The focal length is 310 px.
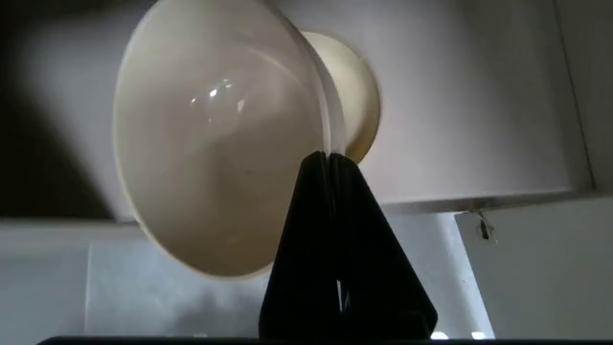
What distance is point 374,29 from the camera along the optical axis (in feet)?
0.92

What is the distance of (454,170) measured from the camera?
0.841ft

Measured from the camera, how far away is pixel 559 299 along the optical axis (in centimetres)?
29.9

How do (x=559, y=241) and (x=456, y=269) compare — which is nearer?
(x=559, y=241)

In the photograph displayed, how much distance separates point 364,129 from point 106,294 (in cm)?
77.9

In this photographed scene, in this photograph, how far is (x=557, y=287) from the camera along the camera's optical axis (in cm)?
29.8

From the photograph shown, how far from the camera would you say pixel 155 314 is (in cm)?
72.0

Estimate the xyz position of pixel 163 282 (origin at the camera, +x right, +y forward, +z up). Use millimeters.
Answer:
(-331, 725, -257)

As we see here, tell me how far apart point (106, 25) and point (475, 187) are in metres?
0.40

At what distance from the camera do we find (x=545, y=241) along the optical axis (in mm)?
300

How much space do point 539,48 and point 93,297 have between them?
3.103ft

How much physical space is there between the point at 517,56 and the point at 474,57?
3.3cm

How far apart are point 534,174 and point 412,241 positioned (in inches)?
16.92

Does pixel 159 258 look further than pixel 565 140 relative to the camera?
Yes

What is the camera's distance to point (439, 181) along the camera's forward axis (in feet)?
0.85

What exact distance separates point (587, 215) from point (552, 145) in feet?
0.20

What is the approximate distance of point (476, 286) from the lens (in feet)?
2.02

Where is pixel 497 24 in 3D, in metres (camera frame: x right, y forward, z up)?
(0.159, 0.256, 0.122)

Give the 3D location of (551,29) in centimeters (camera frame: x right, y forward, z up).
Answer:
(19.9, 25.1, 11.6)

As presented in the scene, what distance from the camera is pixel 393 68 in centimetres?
27.3

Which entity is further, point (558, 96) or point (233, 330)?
point (233, 330)
